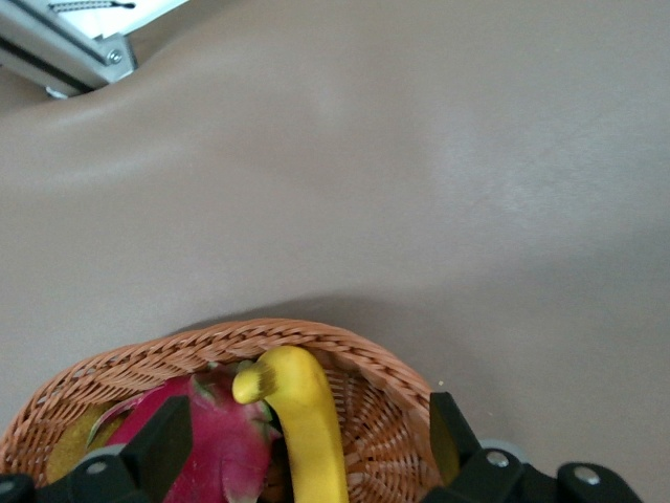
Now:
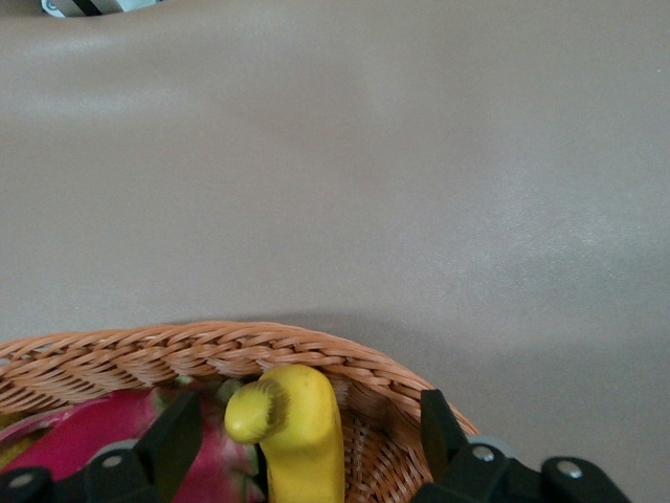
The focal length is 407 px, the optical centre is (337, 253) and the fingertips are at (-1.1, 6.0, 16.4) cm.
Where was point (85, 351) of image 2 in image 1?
[142, 357]
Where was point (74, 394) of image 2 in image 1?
[142, 384]
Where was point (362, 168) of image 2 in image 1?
[322, 178]
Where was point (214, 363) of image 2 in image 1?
[230, 351]
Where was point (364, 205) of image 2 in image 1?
[328, 208]
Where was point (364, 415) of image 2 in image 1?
[347, 370]
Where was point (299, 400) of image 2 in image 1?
[284, 371]
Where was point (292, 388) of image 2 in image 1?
[277, 364]
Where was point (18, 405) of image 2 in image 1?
[107, 396]
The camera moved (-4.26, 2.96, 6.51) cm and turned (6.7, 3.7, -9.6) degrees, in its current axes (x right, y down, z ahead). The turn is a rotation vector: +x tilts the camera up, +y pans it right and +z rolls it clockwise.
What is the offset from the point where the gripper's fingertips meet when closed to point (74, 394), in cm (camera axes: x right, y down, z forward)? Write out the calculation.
Match in image 1: (142, 384)
Lens distortion: small, but the point shifts too little to triangulate reliably
Depth ~ 20.8 cm
Right of the camera ~ -13.6 cm
Down from the camera ~ 7.3 cm
Offset = (right, down, depth) - fingertips = (-13.6, 7.3, 20.8) - (-1.1, 6.0, 16.4) = (-12.5, 1.3, 4.4) cm
Is that point where the fingertips would close? no
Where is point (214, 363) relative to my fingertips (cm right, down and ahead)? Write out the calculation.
Match in image 1: (230, 351)
Lens distortion: small
Corrected for the turn = (230, 351) rotated by (-6.7, -3.7, 9.6) degrees = (177, 383)
Shift in x = 177 - 214 = -37 px
Pixels from centre = 177 - 337 = -160 px
Depth = (focal length * move right - pixels from centre * move ahead) / shift = (407 * (-4.26) - (-160) * 6.51) / (-37) = (-1733.82 - (-1041.6)) / (-37) = -692.22 / (-37) = 18.7 cm
Right of the camera = (x - centre x) * depth / focal length = (214 - 337) * 18.7 / 407 = -5.7 cm
Down from the camera = (y - centre y) * depth / focal length = (363 - 253) * 18.7 / 407 = 5.1 cm
Offset = (right, down, depth) - fingertips = (-5.7, 5.1, 18.7) - (-1.1, 6.0, 16.4) = (-4.6, -0.9, 2.3) cm
Is that point where the fingertips would close? no
